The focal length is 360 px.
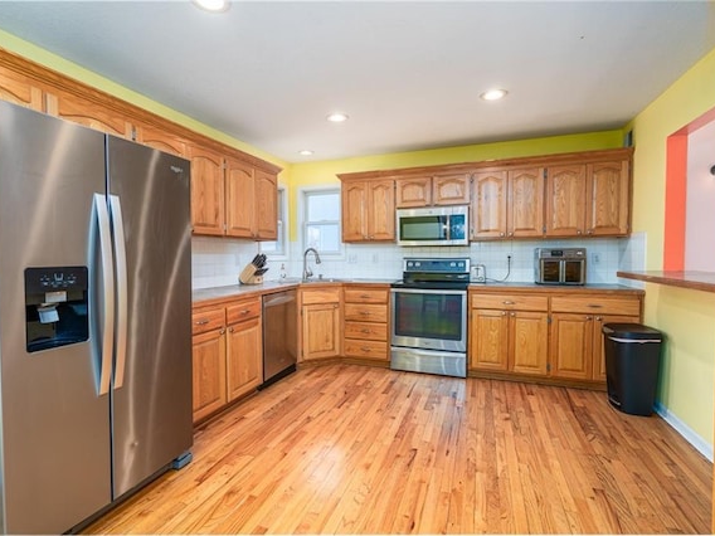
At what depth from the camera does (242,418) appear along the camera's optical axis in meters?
2.69

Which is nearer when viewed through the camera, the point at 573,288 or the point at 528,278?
the point at 573,288

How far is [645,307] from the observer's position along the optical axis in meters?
3.12

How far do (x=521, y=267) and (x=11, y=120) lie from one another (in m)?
4.10

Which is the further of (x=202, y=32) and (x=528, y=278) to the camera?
(x=528, y=278)

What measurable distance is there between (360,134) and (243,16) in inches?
76.1

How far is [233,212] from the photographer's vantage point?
10.7ft

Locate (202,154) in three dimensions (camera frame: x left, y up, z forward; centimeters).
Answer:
(126, 92, 289)

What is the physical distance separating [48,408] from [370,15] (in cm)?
226

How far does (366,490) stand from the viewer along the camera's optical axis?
187cm

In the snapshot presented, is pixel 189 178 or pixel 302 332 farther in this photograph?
pixel 302 332

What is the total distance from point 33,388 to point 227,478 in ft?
3.48

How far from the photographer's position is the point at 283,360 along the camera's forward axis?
3.54 meters

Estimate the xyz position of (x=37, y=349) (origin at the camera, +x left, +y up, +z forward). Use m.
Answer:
(1.23, -0.31, 1.35)

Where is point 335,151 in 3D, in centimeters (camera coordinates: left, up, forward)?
(27, 137, 429)

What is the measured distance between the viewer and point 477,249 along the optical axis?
4121 mm

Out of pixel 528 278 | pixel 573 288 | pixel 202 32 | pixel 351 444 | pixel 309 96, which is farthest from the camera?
pixel 528 278

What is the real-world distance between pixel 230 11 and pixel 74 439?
208 cm

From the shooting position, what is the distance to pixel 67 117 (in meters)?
1.97

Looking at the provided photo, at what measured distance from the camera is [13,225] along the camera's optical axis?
126 centimetres

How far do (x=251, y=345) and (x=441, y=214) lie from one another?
2355mm

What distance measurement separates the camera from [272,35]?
1.99 metres

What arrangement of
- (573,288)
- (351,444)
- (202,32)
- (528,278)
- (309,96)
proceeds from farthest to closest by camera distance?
1. (528,278)
2. (573,288)
3. (309,96)
4. (351,444)
5. (202,32)
